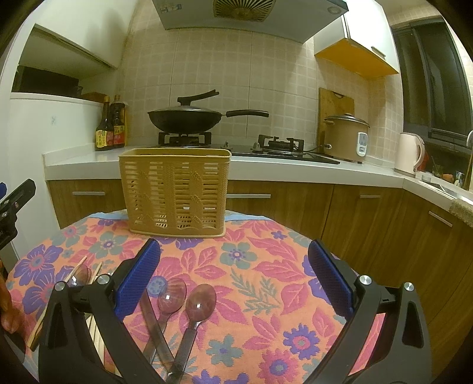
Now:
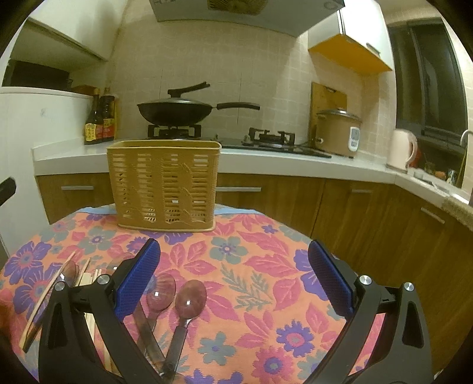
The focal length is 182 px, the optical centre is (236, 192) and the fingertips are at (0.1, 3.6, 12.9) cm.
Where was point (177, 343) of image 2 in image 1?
[186, 344]
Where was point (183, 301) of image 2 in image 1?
[193, 304]
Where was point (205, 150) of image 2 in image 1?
[215, 158]
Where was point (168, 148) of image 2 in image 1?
[179, 156]
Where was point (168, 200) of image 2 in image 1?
[179, 207]
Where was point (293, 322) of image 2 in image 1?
[300, 325]
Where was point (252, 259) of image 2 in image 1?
[261, 264]
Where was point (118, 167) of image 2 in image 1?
[130, 175]
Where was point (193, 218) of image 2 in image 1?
[204, 224]
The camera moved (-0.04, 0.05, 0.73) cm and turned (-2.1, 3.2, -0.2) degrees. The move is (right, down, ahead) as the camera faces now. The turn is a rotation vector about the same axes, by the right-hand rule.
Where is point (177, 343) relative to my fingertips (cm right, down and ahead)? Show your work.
Same point in image 1: (186, 344)
Lens distortion: too large to triangulate
Estimated depth ≈ 12.2 cm
Right of the camera ≈ -5.6 cm
Down from the camera ≈ 14.4 cm
Offset = (right, down, depth) - fingertips = (-5.6, 14.4, 12.2) - (0.1, 3.6, 12.9) = (-5.7, 10.8, -0.7) cm
Would the fingertips close on that exact spot? no
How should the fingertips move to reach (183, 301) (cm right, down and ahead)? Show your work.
Same point in image 1: (193, 304)
Lens distortion: too large to triangulate
Estimated depth ≈ 16.2 cm
Right of the camera ≈ -5.6 cm
Down from the camera ≈ 11.6 cm
Offset = (right, down, depth) - fingertips = (-5.6, 11.6, 16.2) - (0.1, 3.6, 12.9) = (-5.7, 8.0, 3.3) cm
Would the fingertips close on that exact spot? no
